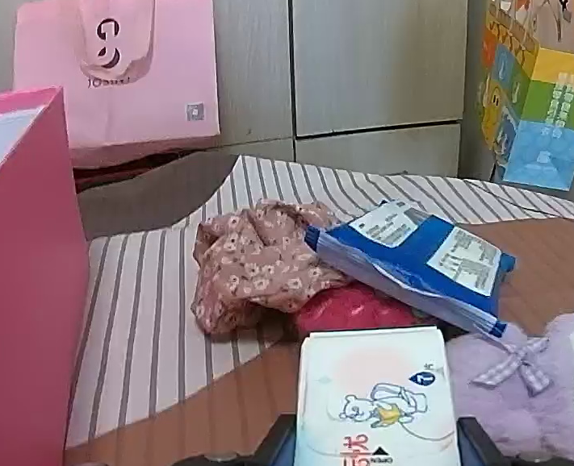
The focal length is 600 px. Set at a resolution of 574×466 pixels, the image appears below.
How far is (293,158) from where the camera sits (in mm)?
1110

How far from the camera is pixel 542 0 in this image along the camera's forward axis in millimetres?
762

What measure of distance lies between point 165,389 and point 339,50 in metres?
0.902

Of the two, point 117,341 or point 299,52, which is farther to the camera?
point 299,52

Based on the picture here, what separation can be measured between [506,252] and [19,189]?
0.273 meters

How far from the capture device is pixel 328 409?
0.147 meters

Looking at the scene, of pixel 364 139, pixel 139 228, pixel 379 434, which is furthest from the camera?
pixel 364 139

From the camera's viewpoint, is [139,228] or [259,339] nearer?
[259,339]

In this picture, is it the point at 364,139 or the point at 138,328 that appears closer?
the point at 138,328

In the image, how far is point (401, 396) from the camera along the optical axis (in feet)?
0.482

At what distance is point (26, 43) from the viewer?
83.4cm

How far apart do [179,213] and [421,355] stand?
327 mm

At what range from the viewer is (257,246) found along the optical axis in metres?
0.287

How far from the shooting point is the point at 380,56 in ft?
3.516

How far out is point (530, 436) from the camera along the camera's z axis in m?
0.179

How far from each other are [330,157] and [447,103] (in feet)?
0.849

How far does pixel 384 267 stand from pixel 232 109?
2.801ft

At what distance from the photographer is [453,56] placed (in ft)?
3.622

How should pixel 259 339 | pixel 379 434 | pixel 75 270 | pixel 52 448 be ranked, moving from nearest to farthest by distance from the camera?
pixel 379 434
pixel 52 448
pixel 259 339
pixel 75 270

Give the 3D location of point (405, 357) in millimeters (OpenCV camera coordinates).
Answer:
(32, 34, 159)

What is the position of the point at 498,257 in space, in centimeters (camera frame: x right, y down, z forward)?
(10.9, 1.2, 30.0)

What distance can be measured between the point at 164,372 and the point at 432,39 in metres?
0.982

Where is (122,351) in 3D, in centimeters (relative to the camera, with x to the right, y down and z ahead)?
(-7.9, 5.4, 27.5)
